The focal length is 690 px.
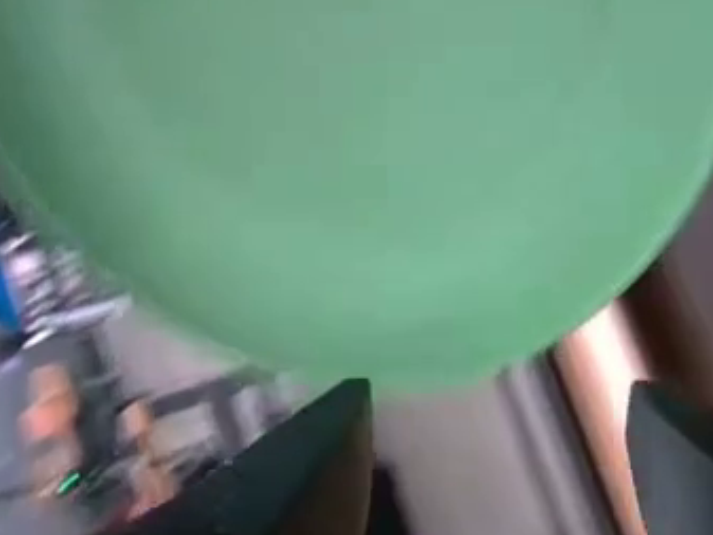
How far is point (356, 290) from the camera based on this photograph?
0.221 meters

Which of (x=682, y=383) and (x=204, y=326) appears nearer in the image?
(x=204, y=326)

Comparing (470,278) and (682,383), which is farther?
(682,383)

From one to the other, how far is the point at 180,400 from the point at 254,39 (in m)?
3.280

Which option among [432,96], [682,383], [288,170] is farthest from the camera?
[682,383]

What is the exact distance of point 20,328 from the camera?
373.7cm

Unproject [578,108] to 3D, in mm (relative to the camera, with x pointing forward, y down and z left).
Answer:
(165, -39, -55)

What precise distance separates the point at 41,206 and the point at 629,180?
0.202m

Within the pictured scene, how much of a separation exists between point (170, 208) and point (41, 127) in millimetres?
54

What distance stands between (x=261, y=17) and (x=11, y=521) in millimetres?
4027

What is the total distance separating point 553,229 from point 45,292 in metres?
3.945

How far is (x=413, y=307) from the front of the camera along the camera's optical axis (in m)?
0.212

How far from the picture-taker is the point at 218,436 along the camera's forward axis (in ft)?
10.821

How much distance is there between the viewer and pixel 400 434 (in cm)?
273.7

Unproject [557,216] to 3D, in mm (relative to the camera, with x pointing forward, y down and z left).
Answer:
(177, -13, -53)

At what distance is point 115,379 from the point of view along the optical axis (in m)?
3.754

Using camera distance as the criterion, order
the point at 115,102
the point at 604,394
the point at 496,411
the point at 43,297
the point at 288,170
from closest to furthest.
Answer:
the point at 288,170 < the point at 115,102 < the point at 604,394 < the point at 496,411 < the point at 43,297

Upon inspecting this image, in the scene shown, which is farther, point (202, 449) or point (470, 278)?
point (202, 449)

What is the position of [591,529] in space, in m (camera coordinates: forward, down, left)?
(0.464, 0.188, -0.167)

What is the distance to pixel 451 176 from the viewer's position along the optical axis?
0.192m

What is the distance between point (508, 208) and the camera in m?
0.187

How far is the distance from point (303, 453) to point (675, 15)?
122 mm

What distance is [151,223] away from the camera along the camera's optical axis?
250 millimetres
